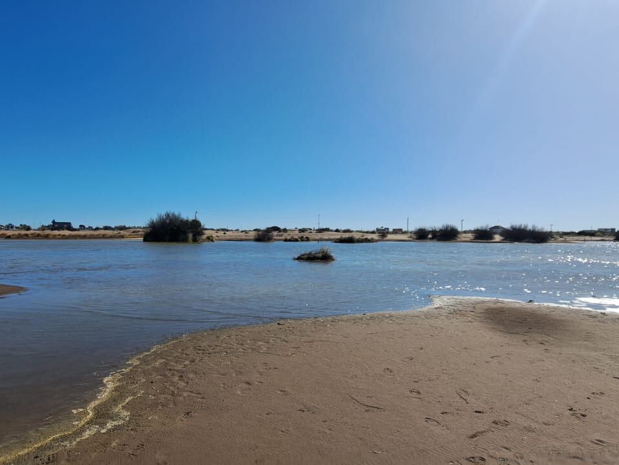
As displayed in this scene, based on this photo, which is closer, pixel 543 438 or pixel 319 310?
pixel 543 438

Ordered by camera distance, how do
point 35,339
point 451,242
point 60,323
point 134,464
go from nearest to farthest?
point 134,464
point 35,339
point 60,323
point 451,242

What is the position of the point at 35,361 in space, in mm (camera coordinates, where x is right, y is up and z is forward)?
(-3826, -1800, 5507)

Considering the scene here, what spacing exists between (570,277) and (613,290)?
490cm

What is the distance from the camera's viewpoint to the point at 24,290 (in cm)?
1216

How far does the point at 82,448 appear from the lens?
3223 millimetres

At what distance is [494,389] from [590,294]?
11.8 meters

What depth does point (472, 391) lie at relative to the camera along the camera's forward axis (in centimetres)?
484

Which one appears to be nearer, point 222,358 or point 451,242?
point 222,358

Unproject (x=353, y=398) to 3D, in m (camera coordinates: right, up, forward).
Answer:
(0.43, -1.76, 4.53)

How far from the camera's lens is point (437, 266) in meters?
25.8

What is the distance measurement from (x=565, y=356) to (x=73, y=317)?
29.6 ft

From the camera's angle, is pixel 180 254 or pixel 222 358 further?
pixel 180 254

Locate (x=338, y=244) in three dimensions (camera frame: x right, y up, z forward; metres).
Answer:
(3.94, -1.83, 64.13)

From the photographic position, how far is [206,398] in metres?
4.38

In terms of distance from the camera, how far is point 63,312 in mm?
9034

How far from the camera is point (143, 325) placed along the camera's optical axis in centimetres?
809

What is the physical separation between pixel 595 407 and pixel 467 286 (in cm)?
1210

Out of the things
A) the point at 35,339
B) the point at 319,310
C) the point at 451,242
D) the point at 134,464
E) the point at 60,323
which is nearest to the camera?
the point at 134,464

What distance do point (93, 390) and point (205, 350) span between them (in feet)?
6.52

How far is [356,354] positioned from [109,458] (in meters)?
3.90

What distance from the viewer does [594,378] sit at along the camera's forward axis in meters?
5.48

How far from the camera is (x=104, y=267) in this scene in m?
20.8
